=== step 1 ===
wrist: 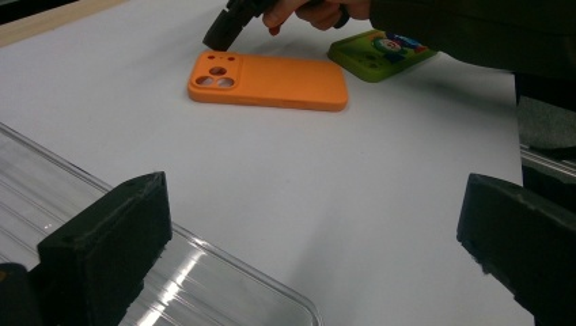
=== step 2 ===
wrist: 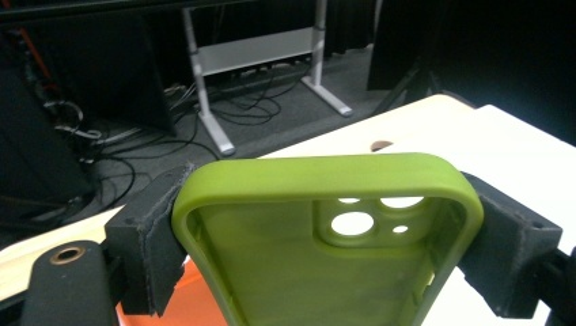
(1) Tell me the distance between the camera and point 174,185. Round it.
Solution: 8 centimetres
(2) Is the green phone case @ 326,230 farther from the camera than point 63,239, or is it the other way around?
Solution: point 63,239
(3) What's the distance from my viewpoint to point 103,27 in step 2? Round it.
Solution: 114 centimetres
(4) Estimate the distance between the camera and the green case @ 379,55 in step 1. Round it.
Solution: 35 centimetres
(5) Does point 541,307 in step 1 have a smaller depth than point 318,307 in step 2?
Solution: yes
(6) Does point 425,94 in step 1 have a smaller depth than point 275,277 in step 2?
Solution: no
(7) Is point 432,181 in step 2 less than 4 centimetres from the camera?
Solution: no
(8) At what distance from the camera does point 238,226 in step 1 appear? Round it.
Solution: 19 centimetres
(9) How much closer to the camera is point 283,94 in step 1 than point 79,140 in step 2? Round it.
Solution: 100 centimetres
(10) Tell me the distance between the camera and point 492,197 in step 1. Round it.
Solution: 7 centimetres
